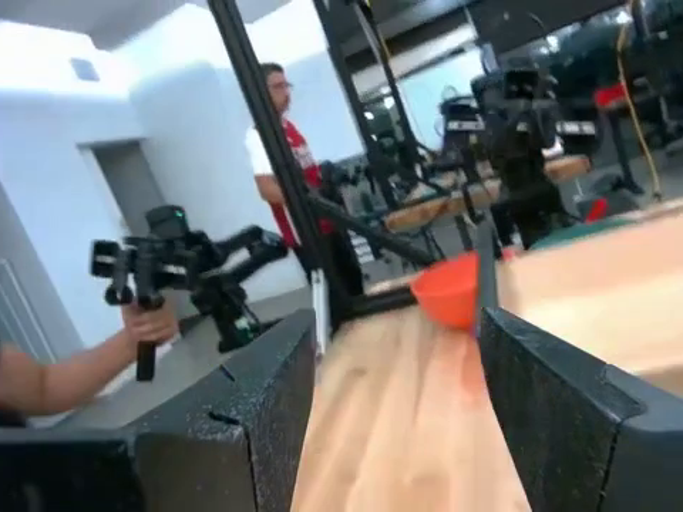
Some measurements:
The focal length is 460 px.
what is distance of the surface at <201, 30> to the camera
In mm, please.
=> 4594 mm
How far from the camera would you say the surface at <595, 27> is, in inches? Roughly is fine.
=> 155 in
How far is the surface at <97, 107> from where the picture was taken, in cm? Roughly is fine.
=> 456 cm
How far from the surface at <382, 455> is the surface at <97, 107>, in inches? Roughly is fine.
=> 198 in
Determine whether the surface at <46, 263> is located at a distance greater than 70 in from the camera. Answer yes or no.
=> Yes
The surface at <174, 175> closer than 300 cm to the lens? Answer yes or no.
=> No
